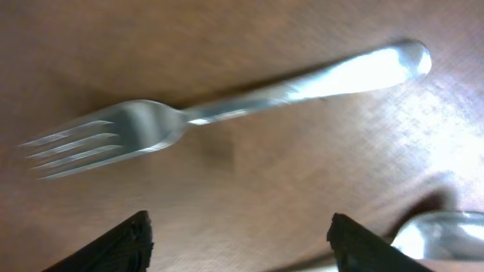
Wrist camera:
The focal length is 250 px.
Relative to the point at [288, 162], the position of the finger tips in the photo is lower.
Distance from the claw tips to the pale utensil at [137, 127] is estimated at 74mm.
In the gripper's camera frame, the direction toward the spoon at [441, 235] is down.
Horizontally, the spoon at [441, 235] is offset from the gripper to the right.
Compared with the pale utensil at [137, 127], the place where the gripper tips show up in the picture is lower.
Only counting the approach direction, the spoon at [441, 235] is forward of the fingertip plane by 43mm.
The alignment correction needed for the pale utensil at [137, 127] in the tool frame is 54mm to the left and 22mm up.
